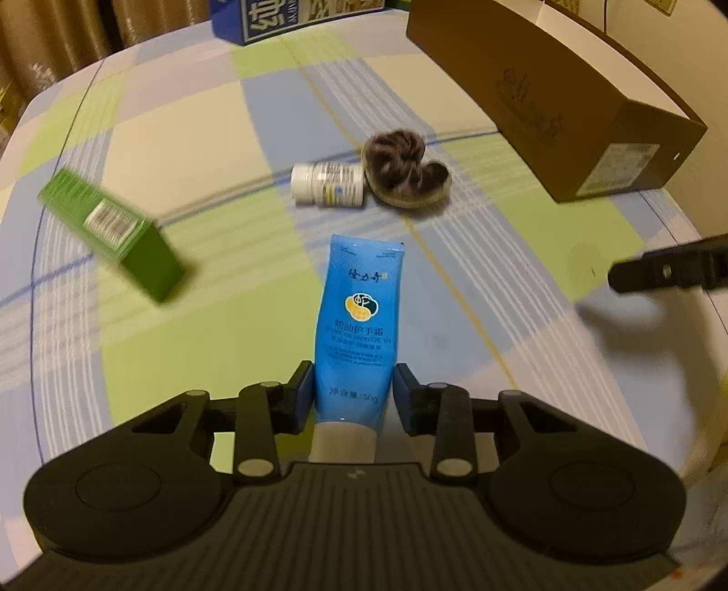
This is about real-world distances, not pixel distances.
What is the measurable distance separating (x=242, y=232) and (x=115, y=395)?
5.23 inches

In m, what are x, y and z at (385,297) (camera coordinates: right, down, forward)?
(0.015, 0.004, 0.181)

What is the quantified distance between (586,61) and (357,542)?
0.953ft

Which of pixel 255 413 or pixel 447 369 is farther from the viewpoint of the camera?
pixel 447 369

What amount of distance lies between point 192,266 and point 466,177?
21.4 centimetres

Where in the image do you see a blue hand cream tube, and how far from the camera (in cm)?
(359, 318), 17.1 cm

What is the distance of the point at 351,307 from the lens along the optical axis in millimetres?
175

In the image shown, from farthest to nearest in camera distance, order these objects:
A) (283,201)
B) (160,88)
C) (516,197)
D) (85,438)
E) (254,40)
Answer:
(254,40) → (160,88) → (516,197) → (283,201) → (85,438)

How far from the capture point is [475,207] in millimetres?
238

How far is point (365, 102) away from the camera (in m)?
0.291

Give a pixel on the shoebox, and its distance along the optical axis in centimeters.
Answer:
(546, 100), 21.9 centimeters

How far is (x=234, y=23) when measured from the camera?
1.050ft

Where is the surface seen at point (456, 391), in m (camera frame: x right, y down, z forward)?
(0.031, 0.031, 0.098)

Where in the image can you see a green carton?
(113, 227)

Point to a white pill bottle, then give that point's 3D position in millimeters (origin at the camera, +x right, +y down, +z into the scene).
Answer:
(328, 183), at (-18, -68, 211)

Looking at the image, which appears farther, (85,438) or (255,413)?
(85,438)

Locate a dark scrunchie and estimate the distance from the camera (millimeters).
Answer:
[403,165], 207 millimeters

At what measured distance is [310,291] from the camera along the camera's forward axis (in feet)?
0.645

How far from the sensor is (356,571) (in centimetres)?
3.6

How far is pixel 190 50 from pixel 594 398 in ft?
1.919

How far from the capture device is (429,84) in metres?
0.322

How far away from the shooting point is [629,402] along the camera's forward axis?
16.9 centimetres
